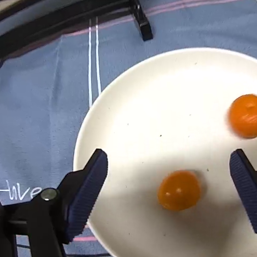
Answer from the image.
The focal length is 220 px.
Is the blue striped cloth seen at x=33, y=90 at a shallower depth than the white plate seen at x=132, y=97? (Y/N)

N

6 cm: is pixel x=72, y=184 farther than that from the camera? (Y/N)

Y

